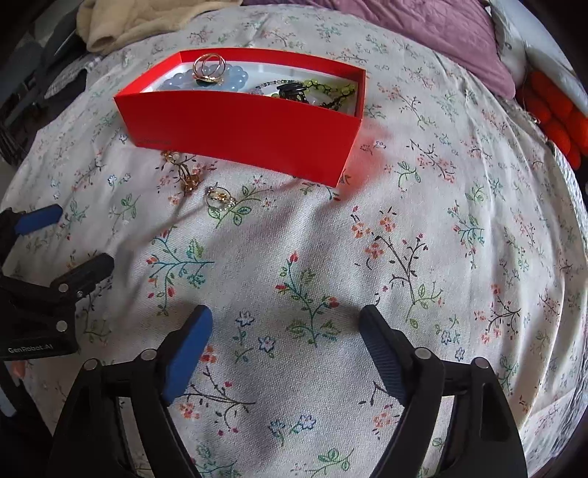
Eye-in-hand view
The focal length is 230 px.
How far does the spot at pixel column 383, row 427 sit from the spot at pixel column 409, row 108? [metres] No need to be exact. 0.29 m.
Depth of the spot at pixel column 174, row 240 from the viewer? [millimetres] 126 mm.
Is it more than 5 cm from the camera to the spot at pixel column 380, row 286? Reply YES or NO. YES.
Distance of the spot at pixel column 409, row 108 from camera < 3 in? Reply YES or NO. NO.
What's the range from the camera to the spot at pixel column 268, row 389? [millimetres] 96 mm.
